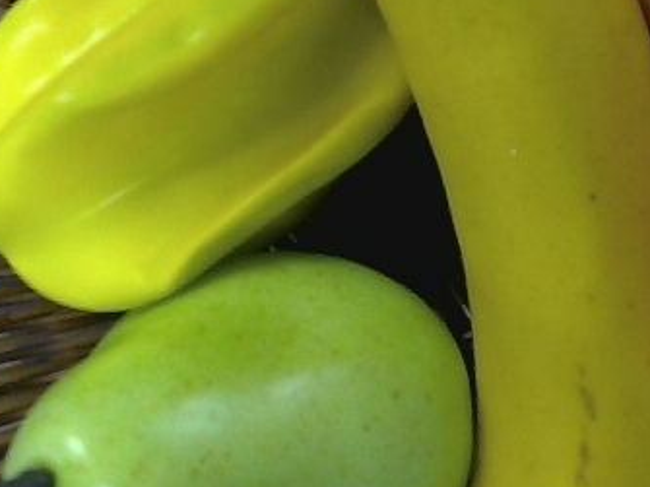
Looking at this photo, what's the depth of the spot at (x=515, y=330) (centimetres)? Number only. 14.9
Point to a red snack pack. No red snack pack in this image.
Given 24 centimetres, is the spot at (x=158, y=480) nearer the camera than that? Yes.
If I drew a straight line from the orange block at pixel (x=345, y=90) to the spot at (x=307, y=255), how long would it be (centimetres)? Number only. Orange block not visible.
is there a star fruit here Yes.
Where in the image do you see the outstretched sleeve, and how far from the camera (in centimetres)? Not in this picture.
